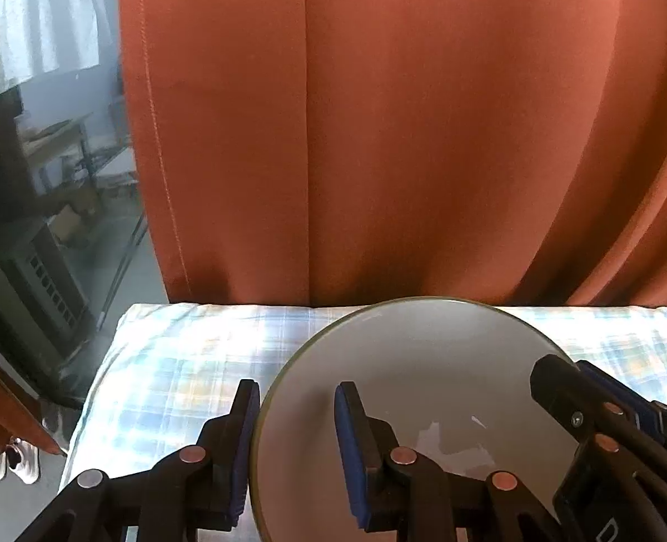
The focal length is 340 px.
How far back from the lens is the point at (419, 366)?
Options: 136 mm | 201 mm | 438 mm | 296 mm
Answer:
136 mm
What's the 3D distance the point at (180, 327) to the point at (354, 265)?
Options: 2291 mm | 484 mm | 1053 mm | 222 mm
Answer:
222 mm
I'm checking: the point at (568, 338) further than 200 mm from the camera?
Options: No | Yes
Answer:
Yes
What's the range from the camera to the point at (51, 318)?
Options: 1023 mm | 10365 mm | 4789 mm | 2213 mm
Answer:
1023 mm
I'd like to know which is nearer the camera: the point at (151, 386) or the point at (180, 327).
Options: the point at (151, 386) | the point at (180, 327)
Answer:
the point at (151, 386)
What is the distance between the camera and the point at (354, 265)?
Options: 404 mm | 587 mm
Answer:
404 mm
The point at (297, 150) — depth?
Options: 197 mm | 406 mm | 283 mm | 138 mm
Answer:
283 mm
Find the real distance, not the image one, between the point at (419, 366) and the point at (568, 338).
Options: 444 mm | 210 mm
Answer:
444 mm
